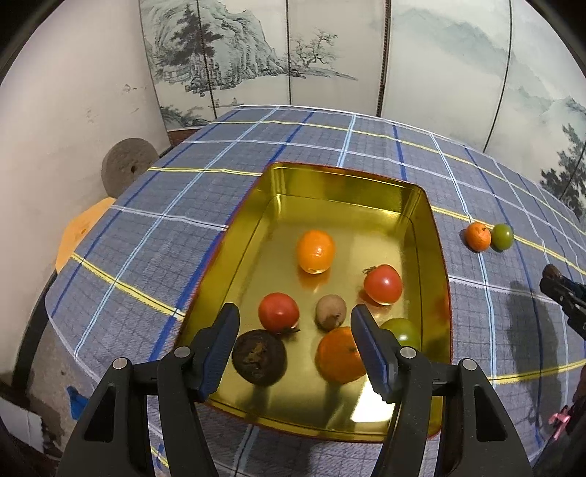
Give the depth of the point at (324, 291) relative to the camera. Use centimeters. The point at (324, 291) sits about 19.4 centimeters away.
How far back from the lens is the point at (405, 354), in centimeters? Estimated at 7.1 centimeters.
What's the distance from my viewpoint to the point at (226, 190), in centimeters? That's 29.1 centimeters.
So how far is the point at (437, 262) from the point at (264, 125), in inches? Looks like 17.2 inches.
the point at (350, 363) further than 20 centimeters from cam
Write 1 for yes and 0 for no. 0
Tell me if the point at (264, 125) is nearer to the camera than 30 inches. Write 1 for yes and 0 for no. 1
